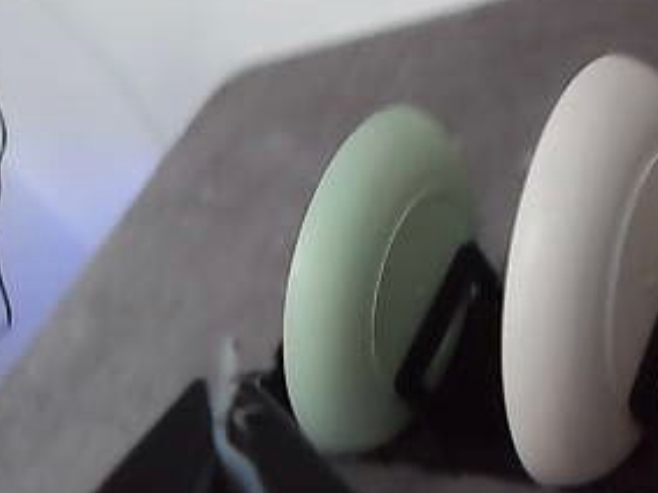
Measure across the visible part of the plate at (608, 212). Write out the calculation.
Real span ≈ 18.6 cm
Edge pixels: (534, 480), (649, 68)
Span in pixels = sqrt((649 - 534)^2 + (480 - 68)^2) = 428 px
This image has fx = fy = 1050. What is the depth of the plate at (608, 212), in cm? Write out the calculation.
Depth = focal length * real span / span in pixels = 1050 * 18.6 / 428 = 45.6 cm
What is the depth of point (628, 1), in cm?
82.2
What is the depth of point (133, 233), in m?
1.081
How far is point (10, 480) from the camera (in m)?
0.887
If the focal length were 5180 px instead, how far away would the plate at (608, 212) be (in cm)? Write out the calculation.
Depth = focal length * real span / span in pixels = 5180 * 18.6 / 428 = 225.1 cm
